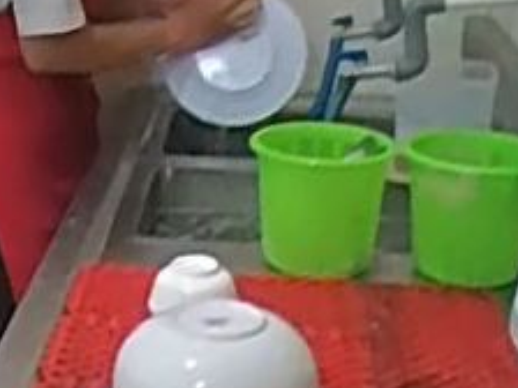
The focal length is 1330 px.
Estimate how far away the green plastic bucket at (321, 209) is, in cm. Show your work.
Edge pixels: (321, 121), (321, 277)
Real size ≈ 18.0 cm
Size in the image = 277 - 121 = 156 px
Depth = focal length * real size / size in the image = 1330 * 18.0 / 156 = 153.5 cm
